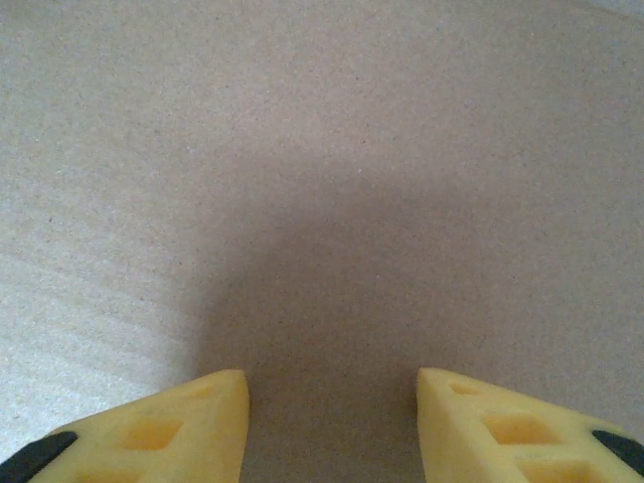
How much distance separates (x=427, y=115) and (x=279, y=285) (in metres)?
0.057

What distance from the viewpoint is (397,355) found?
9.6 cm

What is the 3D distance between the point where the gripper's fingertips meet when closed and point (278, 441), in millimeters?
18

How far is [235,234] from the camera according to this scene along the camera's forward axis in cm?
9.8

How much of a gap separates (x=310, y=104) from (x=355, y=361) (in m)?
0.065

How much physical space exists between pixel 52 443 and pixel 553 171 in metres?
0.118

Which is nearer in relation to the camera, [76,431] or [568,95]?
[76,431]

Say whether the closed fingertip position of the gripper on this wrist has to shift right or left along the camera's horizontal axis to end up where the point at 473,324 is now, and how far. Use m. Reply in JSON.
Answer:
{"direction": "right", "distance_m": 0.035}

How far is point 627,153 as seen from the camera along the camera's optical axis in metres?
0.099

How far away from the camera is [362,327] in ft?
0.316

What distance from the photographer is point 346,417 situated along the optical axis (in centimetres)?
9.5

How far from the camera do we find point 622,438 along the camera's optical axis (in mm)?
61

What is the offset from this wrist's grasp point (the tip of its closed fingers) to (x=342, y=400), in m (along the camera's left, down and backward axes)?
(-0.003, 0.003, -0.002)

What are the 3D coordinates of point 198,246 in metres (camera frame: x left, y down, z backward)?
(0.030, 0.000, -0.098)

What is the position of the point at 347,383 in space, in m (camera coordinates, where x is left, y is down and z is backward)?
(-0.006, 0.033, -0.095)

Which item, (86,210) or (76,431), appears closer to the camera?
(76,431)

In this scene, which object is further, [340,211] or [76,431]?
[340,211]

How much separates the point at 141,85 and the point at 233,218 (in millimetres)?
42

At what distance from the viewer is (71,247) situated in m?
0.098

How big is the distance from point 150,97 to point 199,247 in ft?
0.133

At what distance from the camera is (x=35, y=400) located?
0.312ft

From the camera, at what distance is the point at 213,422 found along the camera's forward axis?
0.070 metres

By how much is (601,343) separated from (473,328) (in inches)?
1.24

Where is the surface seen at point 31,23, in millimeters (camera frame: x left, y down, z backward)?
(75, -58, -102)
